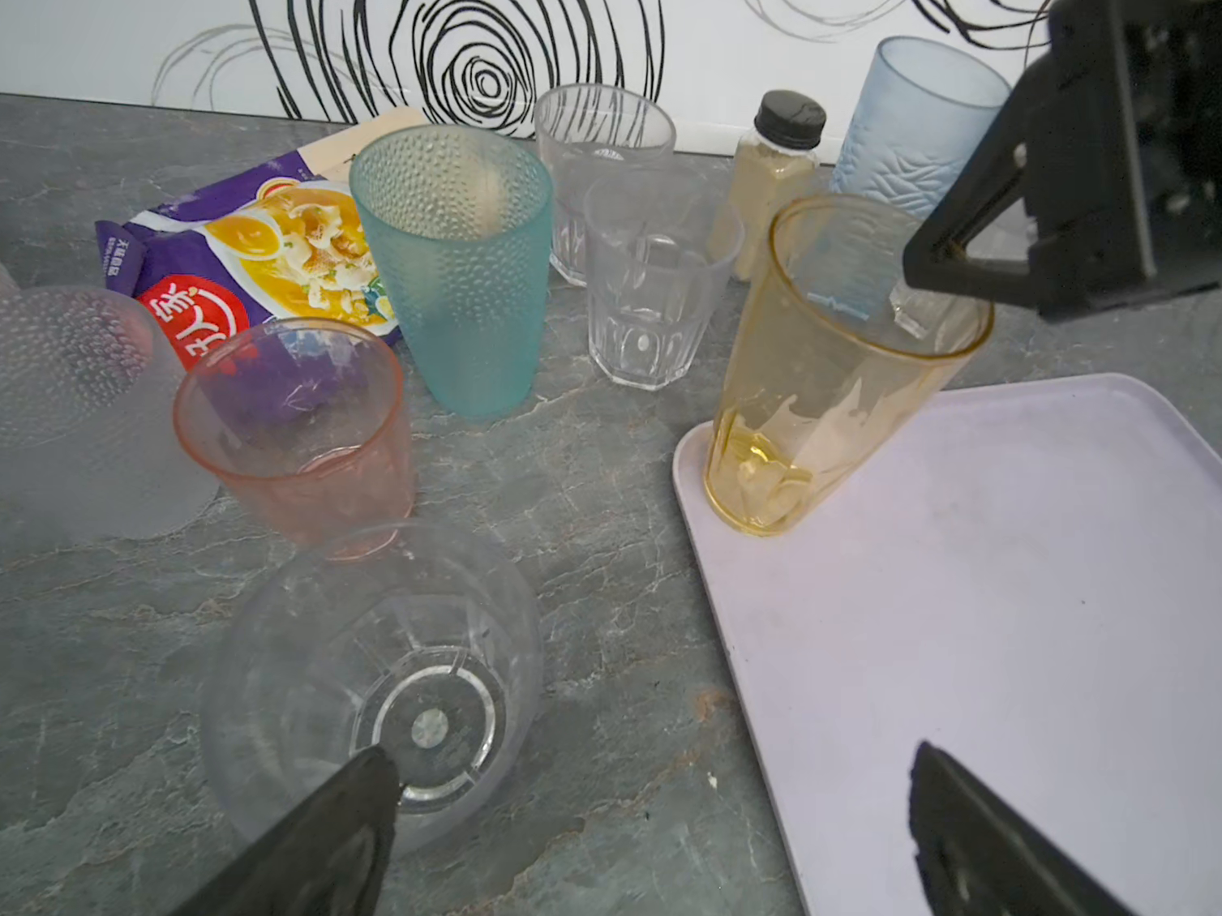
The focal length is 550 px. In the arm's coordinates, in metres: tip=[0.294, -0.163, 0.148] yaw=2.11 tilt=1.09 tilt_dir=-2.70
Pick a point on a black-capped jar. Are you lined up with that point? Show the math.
Black-capped jar: at (774, 186)
Spot straight below the gripper: (581, 831)
Error right in the image ~ 0.095 m
Error up in the image ~ 0.322 m
Image right, in the arm's axes = (cos(yaw), sin(yaw)) = (cos(2.11), sin(2.11)) = (-0.513, 0.858)
Image up, in the arm's axes = (-sin(yaw), cos(yaw)) = (-0.858, -0.513)
Move = error right * image right + error up * image up = 0.095 * (-0.513, 0.858) + 0.322 * (-0.858, -0.513) = (-0.325, -0.084) m
Goal = tip + move = (0.294, -0.163) + (-0.325, -0.084) = (-0.031, -0.247) m
Distance to move = sqrt((-0.325)**2 + (-0.084)**2) = 0.336 m
Lined up (within 0.02 m)? 0.336 >= 0.02, so no
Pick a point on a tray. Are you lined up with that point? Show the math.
Tray: at (1062, 596)
Spot straight below the gripper: (581, 831)
Error right in the image ~ 0.257 m
Error up in the image ~ 0.103 m
Image right, in the arm's axes = (cos(yaw), sin(yaw)) = (cos(2.11), sin(2.11)) = (-0.513, 0.858)
Image up, in the arm's axes = (-sin(yaw), cos(yaw)) = (-0.858, -0.513)
Move = error right * image right + error up * image up = 0.257 * (-0.513, 0.858) + 0.103 * (-0.858, -0.513) = (-0.220, 0.168) m
Goal = tip + move = (0.294, -0.163) + (-0.220, 0.168) = (0.074, 0.005) m
Distance to move = sqrt((-0.220)**2 + 0.168**2) = 0.277 m
Lined up (within 0.02 m)? 0.277 >= 0.02, so no
